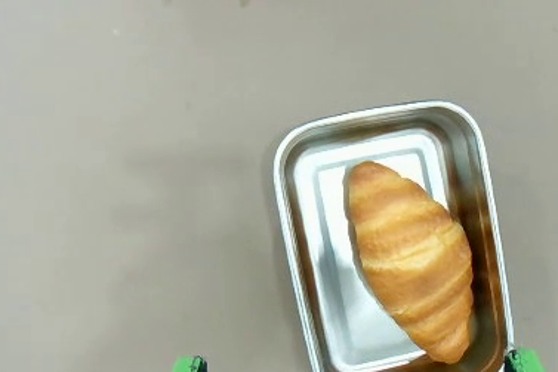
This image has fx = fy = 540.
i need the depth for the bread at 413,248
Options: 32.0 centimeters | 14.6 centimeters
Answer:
32.0 centimeters
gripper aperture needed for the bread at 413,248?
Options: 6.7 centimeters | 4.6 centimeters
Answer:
6.7 centimeters
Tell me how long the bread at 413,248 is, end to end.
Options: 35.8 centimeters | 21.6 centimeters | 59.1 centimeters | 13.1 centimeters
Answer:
13.1 centimeters
